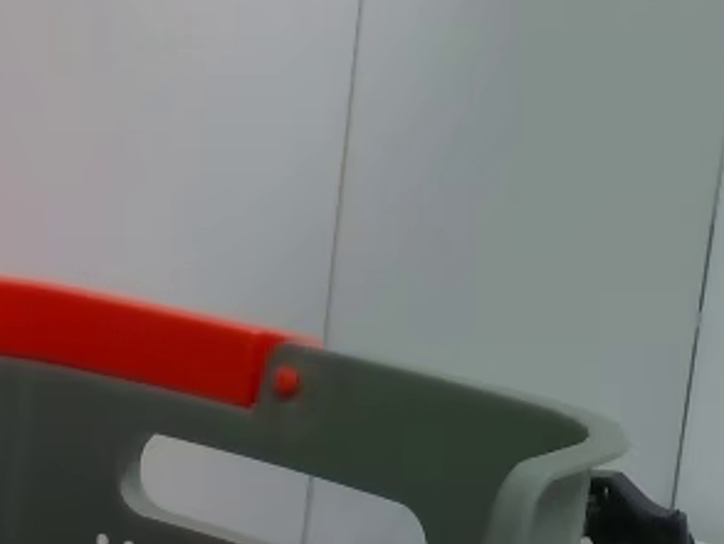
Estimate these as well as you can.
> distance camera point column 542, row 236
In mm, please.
Point column 542, row 236 sits about 823 mm away.
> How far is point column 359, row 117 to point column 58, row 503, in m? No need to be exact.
My estimate is 0.26 m.
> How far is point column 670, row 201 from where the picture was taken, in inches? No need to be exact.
About 37 in from the camera.
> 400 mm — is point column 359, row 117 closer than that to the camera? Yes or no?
no
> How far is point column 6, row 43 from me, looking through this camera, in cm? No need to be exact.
That's 52 cm.
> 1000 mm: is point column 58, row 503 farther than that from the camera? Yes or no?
no
